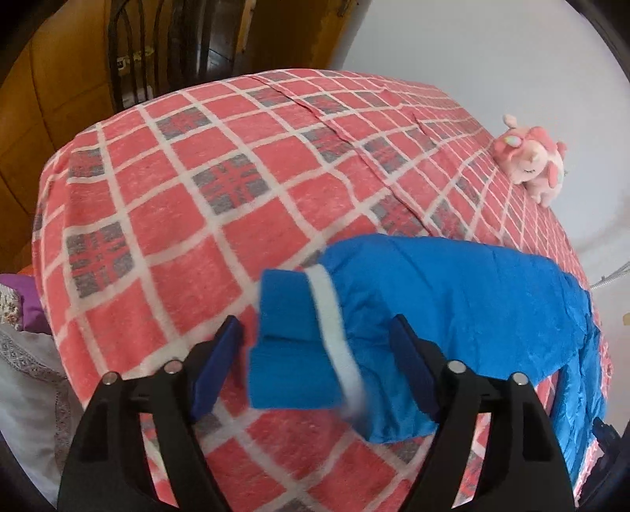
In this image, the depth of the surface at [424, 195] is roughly 0.217 m.
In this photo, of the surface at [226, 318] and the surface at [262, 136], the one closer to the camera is the surface at [226, 318].
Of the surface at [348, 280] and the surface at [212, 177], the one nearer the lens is the surface at [348, 280].
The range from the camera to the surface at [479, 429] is 0.125 m.
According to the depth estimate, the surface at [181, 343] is 0.105 m from the camera.
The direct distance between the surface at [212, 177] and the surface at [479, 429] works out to 0.287 m.
